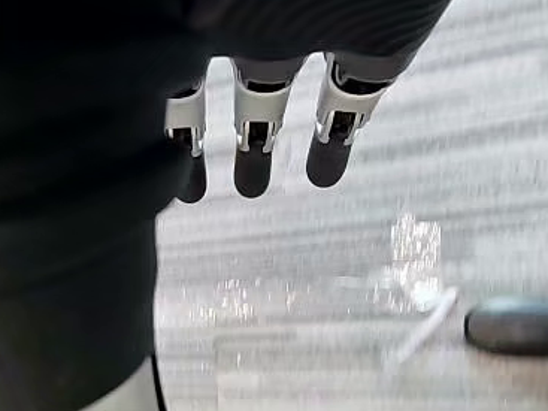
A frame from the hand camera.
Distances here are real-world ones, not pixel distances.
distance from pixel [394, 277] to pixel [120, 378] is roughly 552 mm
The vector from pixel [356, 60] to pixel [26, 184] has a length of 98 mm.
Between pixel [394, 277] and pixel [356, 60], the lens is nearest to pixel [356, 60].
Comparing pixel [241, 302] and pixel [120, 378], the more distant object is pixel [241, 302].
